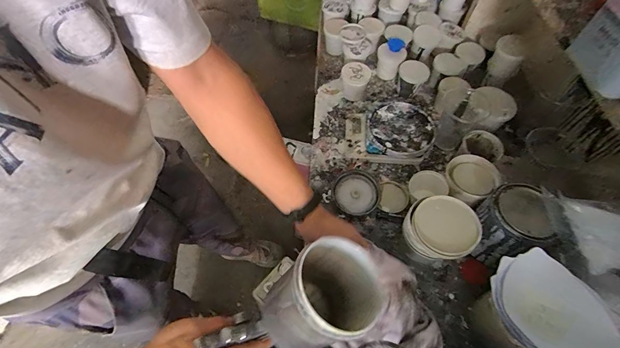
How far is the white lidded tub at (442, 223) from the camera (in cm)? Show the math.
Edge pixels: (402, 228), (482, 228)
Actual span ≈ 12.8 cm
Span in pixels = 482 - 402 = 80 px
Focal length ≈ 300 px
Depth = focal length × actual span / span in pixels = 300 × 12.8 / 80 = 48.0 cm
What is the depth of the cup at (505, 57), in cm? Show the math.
Edge pixels: (517, 34), (497, 78)
Actual span ≈ 11.6 cm
Span in pixels = √((517 - 497)² + (78 - 34)²) = 48 px
Depth = focal length × actual span / span in pixels = 300 × 11.6 / 48 = 72.5 cm
